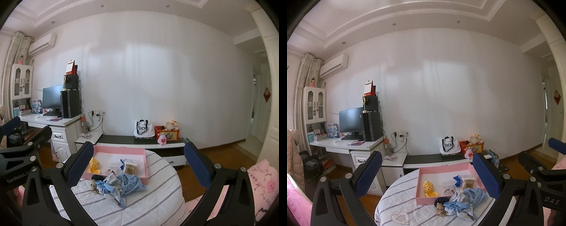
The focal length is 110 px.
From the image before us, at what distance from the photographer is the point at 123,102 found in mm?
1554

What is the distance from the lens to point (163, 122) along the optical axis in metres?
1.62

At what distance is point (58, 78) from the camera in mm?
1449

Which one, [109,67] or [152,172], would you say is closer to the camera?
[152,172]

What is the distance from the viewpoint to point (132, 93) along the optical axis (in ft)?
5.03

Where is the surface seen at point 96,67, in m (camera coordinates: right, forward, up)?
(-0.637, 1.445, 0.675)

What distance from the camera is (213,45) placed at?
1.37 meters

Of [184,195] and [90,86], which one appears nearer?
[184,195]

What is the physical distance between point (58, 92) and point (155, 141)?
66.16 inches

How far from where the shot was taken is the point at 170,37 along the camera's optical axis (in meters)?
1.37

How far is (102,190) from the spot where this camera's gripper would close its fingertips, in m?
0.29

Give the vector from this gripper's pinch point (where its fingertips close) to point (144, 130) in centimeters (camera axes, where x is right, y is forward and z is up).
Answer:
(8.7, 136.0, -21.3)

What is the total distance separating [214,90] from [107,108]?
1838 mm

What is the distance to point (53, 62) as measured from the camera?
1392 millimetres

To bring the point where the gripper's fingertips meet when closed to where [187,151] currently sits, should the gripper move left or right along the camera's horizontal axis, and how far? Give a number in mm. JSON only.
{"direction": "right", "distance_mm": 48}

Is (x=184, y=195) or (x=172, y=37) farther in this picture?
(x=172, y=37)

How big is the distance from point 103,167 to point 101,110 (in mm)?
1217

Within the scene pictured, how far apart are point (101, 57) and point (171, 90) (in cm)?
117.7

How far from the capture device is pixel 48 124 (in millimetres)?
1040

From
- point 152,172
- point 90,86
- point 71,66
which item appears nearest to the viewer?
point 152,172

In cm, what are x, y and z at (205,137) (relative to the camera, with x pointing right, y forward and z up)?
(127.4, 170.2, -47.9)

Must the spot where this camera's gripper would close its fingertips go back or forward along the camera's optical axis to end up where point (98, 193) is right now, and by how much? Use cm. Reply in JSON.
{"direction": "forward", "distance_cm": 15.8}

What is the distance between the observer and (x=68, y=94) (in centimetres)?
119.0

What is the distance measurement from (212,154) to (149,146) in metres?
1.41

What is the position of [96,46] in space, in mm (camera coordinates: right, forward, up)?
(-666, 1377, 1044)

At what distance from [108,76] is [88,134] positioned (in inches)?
35.46

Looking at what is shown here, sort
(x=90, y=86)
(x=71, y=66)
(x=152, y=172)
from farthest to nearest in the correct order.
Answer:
(x=90, y=86)
(x=71, y=66)
(x=152, y=172)
